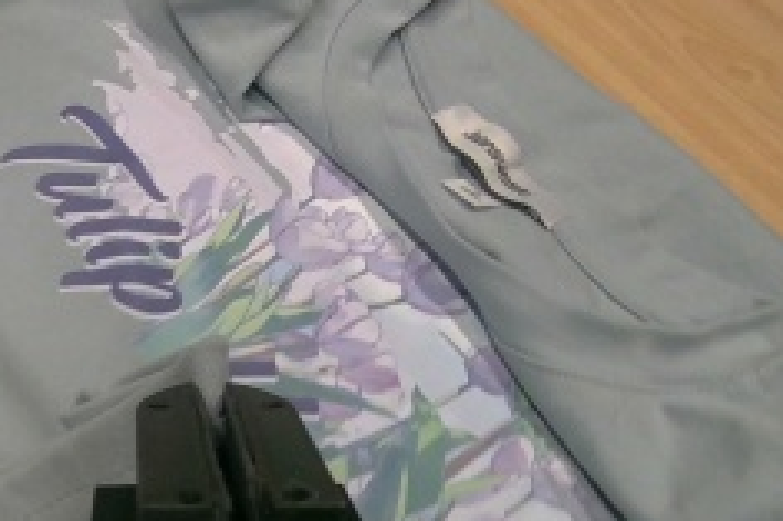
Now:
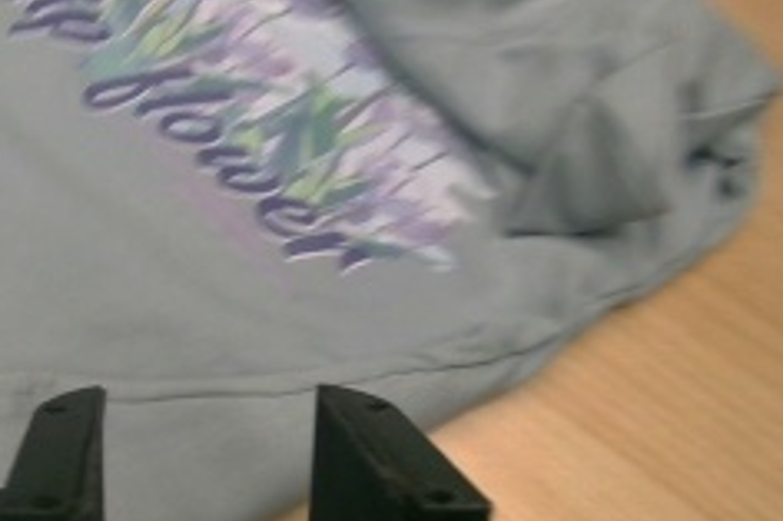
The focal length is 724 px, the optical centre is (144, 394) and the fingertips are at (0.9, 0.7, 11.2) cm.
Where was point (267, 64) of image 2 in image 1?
[366, 372]
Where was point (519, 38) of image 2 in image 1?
[692, 390]
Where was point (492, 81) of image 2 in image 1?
[655, 446]
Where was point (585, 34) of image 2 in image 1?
out of view
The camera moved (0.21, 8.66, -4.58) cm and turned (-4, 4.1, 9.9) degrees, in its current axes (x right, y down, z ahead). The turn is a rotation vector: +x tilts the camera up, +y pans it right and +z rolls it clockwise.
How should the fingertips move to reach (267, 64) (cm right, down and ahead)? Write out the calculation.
In image 1: (366, 372)
Lens distortion: small
With the camera's turn undone = (366, 372) rotated by (4, -4.1, -9.9) degrees = (301, 289)
Disparity in y = 289 - 64 = 225 px
Pixels from centre = 289 - 394 = -105 px
Depth = (focal length * move down - pixels from centre * move ahead) / disparity = (724 * 8.66 - (-105) * (-4.58)) / 225 = (6269.84 - 480.9) / 225 = 5788.94 / 225 = 25.7 cm
Right of the camera = (x - centre x) * depth / focal length = (267 - 144) * 25.7 / 724 = 4.4 cm
Down from the camera = (y - centre y) * depth / focal length = (64 - 394) * 25.7 / 724 = -11.7 cm
From the fingertips = (right, down, depth) - fingertips = (4.4, -11.7, 25.7) - (0.9, 0.7, 11.2) = (3.5, -12.4, 14.5) cm
Is that point where the fingertips would close? no
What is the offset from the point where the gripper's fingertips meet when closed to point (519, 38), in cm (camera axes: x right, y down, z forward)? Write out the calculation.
In image 1: (692, 390)
Lens distortion: small
With the camera's turn undone = (692, 390) rotated by (4, -4.1, -9.9) degrees = (606, 255)
Disparity in y = 255 - 38 = 217 px
Pixels from centre = 255 - 394 = -139 px
Depth = (focal length * move down - pixels from centre * move ahead) / disparity = (724 * 8.66 - (-139) * (-4.58)) / 217 = (6269.84 - 636.62) / 217 = 5633.22 / 217 = 26.0 cm
Right of the camera ≈ 13.6 cm
Down from the camera ≈ -12.9 cm
From the fingertips = (right, down, depth) - fingertips = (13.6, -12.9, 26.0) - (0.9, 0.7, 11.2) = (12.7, -13.6, 14.8) cm
Is that point where the fingertips would close? no
